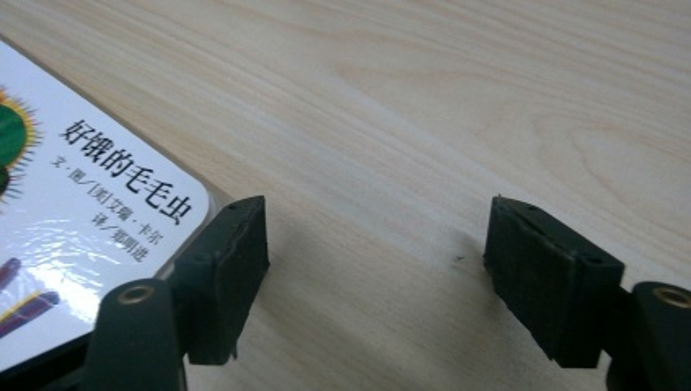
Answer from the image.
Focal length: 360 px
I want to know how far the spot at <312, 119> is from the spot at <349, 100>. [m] 0.016 m or so.
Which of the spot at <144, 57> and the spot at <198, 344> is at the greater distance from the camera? The spot at <144, 57>, I'd say.
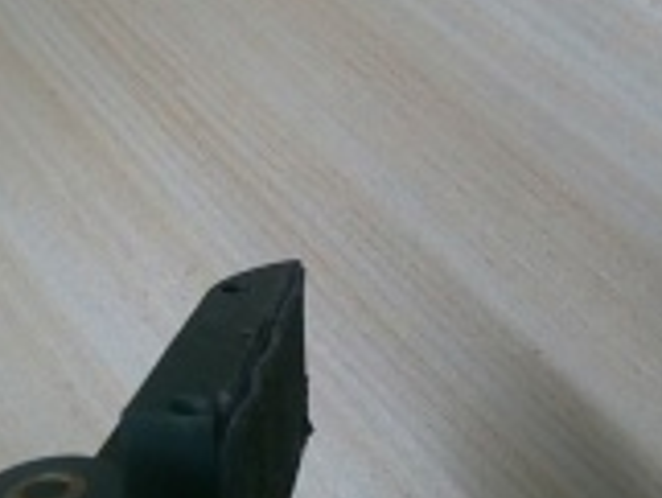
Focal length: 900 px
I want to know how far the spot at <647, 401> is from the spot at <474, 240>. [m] 0.039 m or so.
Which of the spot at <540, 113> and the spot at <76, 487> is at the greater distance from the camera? The spot at <540, 113>, I'd say.
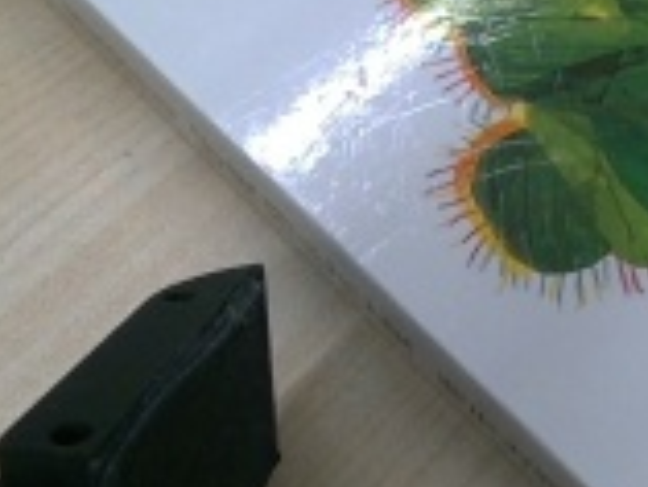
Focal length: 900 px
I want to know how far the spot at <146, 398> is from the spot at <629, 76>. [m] 0.061 m or so.
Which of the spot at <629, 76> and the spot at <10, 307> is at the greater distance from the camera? The spot at <10, 307>, I'd say.
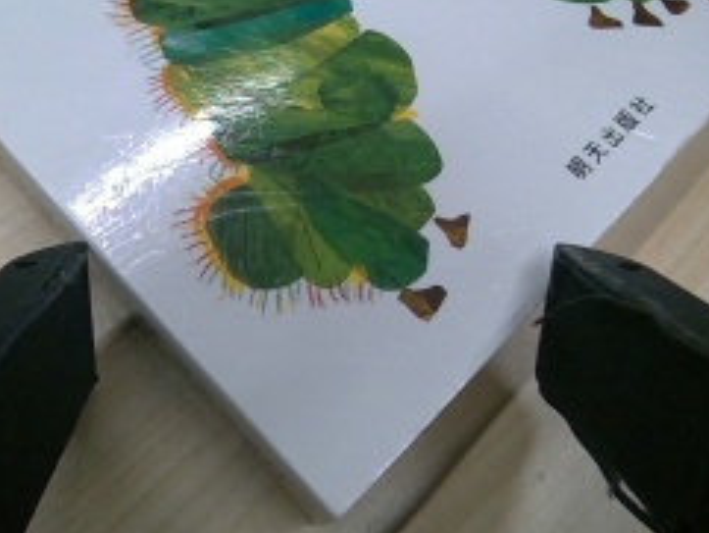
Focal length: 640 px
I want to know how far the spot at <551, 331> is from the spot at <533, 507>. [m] 0.031 m or so.
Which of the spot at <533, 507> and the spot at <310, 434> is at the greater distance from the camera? The spot at <533, 507>, I'd say.
